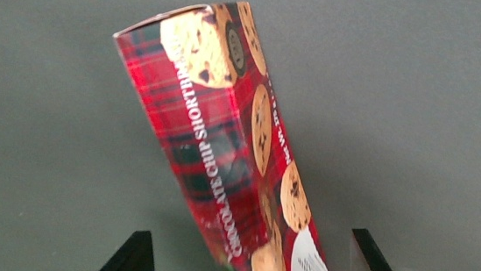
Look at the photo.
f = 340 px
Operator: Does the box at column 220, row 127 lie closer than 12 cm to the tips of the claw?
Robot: yes
